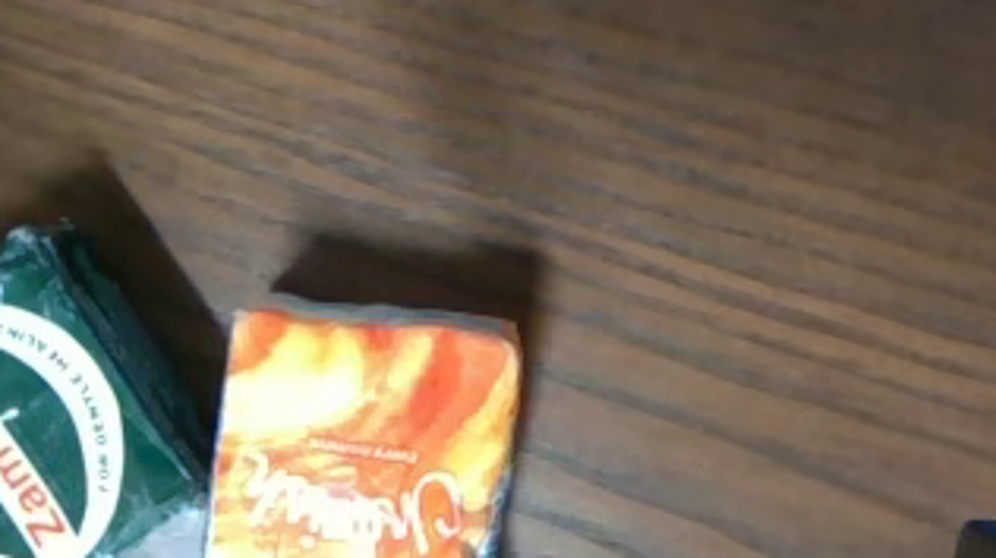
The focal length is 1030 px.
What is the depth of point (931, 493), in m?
0.199
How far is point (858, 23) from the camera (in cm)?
19.4
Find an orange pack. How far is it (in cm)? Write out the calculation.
Position in the image: (370, 414)
Edge pixels: (215, 492), (497, 524)
Size in the image = sqrt((497 - 215)**2 + (524 - 492)**2) = 284 px
Real size ~ 5.2 cm
Depth = focal length * real size / size in the image = 1030 * 5.2 / 284 = 18.9 cm
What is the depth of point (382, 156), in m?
0.207
